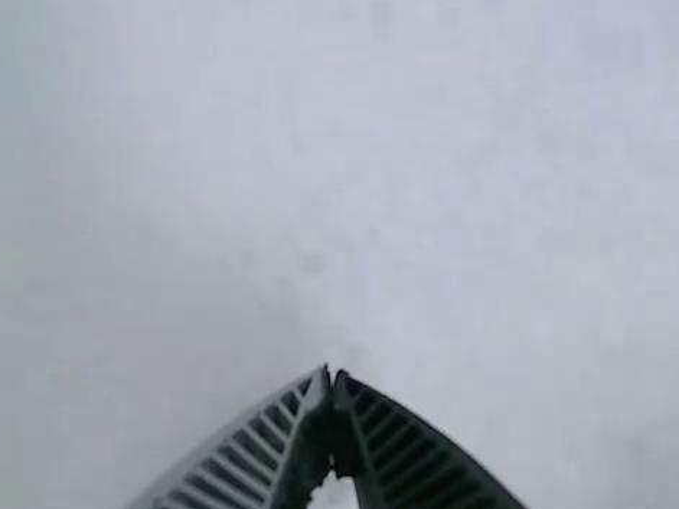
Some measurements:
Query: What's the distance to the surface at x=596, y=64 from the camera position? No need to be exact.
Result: Maybe 15 cm.
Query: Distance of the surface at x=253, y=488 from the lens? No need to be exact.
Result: It's 10 cm away.
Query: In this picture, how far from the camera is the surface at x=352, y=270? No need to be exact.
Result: Approximately 16 cm.
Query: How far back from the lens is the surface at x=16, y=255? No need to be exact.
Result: Roughly 16 cm.
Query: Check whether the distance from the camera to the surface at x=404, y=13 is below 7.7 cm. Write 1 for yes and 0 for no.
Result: 0
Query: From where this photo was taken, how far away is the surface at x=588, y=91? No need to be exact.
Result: Looks like 15 cm.
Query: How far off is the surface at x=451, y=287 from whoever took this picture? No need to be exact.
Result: The depth is 15 cm.
